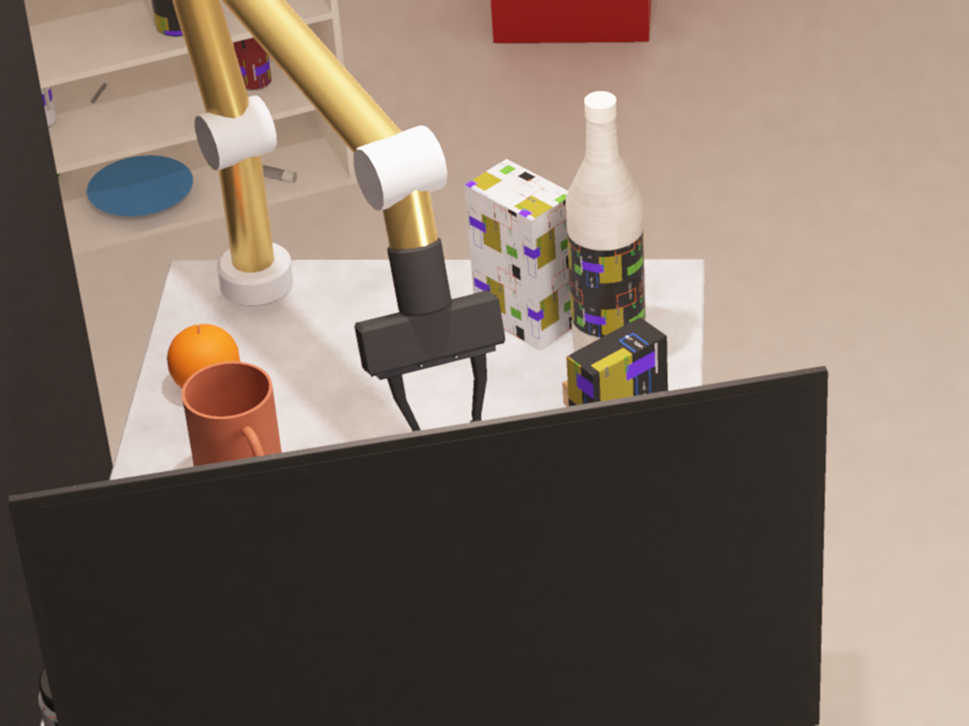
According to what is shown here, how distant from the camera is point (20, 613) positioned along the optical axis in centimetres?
276.2

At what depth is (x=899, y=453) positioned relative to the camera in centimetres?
380.9

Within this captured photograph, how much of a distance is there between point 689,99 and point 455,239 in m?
0.538

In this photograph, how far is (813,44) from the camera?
466.2 centimetres

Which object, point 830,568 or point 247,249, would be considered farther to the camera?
point 830,568

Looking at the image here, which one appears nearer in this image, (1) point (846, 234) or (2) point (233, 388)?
(2) point (233, 388)

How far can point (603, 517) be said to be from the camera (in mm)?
2044

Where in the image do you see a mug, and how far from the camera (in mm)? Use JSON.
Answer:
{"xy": [230, 413], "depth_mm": 2671}

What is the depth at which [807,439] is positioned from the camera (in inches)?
80.00

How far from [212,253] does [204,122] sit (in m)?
1.540

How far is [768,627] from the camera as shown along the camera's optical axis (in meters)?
2.147

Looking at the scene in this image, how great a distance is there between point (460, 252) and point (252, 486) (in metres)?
2.301

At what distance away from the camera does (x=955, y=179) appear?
432.4 centimetres

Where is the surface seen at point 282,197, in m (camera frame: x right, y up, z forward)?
(-0.327, 0.269, 4.381)

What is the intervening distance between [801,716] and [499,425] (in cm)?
42.5

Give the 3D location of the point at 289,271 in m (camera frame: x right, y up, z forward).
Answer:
(-0.208, 0.097, 2.881)

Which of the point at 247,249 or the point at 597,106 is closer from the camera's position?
the point at 597,106

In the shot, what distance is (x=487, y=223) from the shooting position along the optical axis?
2.745 metres
